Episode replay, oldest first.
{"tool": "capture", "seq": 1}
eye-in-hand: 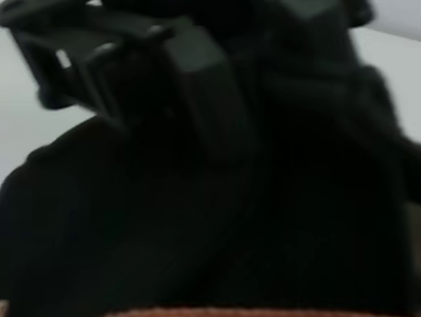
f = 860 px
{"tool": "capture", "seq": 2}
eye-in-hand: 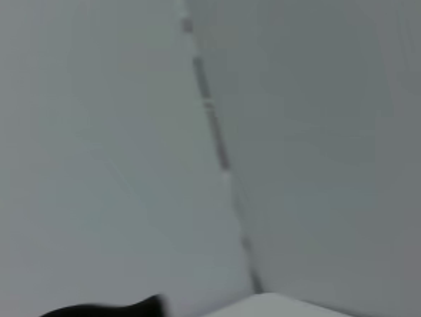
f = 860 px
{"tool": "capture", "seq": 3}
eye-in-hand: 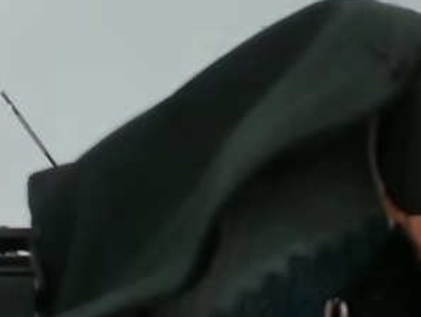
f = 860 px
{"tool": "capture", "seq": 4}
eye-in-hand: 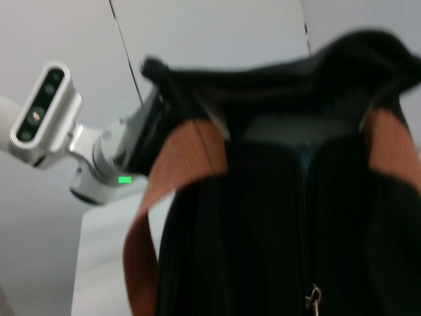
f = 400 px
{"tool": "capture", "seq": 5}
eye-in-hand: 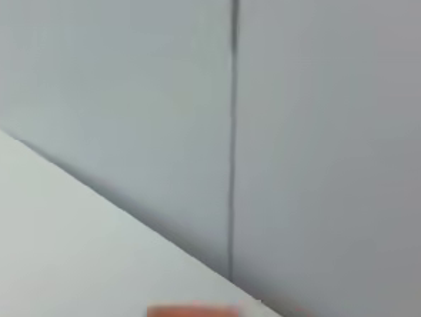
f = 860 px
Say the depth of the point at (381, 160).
0.500 m

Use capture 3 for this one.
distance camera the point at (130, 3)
0.877 m

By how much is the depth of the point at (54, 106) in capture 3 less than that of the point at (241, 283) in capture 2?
0.185 m

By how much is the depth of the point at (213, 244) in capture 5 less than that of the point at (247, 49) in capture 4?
0.236 m

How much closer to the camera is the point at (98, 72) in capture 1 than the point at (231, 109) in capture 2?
0.795 m

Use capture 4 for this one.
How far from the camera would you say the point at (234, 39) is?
0.869 m

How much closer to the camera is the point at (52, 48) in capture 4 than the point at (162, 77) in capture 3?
0.123 m

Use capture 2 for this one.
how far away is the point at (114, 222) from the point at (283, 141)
0.212 m

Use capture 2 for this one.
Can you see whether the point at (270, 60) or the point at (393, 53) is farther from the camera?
the point at (270, 60)

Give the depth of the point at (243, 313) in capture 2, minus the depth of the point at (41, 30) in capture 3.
0.132 m

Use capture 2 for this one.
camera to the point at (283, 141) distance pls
0.918 m

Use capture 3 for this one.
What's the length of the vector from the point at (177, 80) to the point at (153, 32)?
0.057 m

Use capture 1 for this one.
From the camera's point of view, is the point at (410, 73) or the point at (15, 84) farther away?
the point at (410, 73)

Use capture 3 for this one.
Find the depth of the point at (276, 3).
0.924 m

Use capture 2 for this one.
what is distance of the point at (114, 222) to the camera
0.974 m

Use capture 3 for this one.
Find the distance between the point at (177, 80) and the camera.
0.899 m

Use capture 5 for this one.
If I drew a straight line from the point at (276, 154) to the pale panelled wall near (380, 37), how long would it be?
0.123 m

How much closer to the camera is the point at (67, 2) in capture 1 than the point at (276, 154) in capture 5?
0.360 m

